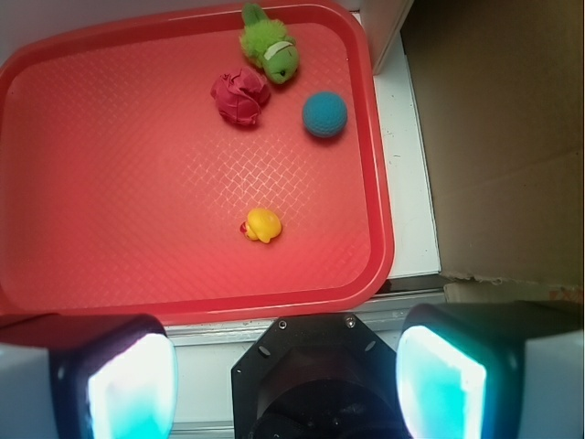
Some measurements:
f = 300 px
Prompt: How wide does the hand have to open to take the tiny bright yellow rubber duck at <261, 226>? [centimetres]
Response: 3.3 centimetres

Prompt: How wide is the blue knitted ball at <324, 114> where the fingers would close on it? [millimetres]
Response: 40 millimetres

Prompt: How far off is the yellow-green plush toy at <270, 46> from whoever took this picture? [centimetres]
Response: 27.8 centimetres

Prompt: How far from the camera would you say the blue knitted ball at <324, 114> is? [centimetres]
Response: 26.8 centimetres

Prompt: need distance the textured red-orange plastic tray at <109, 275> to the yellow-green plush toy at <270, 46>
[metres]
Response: 0.273 metres

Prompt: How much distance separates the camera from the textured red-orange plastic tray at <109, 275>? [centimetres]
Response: 29.6 centimetres

